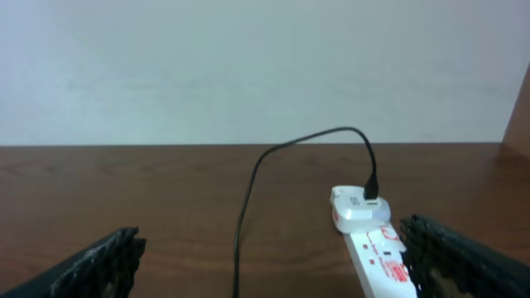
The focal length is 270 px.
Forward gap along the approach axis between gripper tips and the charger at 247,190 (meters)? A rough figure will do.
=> It's 0.31 m.
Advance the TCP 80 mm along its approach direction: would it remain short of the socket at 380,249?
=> Yes.
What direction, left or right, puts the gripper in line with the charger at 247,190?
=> It's left for the charger at 247,190.
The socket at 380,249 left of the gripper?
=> No.
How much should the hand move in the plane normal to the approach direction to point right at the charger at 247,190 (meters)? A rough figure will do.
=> Shift 0.03 m left and 0.19 m down.
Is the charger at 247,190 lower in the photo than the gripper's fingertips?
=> No.
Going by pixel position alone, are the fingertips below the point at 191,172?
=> Yes.
